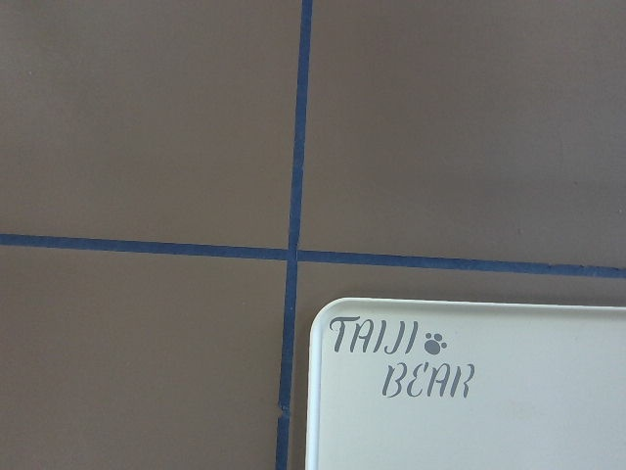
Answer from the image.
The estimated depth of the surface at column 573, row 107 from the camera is forty-three centimetres.
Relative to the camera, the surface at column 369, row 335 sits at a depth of forty centimetres.
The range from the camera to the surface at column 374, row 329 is forty centimetres.
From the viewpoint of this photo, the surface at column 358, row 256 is forty-one centimetres away.
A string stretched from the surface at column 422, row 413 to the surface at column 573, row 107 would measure thirty-two centimetres.
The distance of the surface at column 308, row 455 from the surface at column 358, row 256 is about seventeen centimetres.
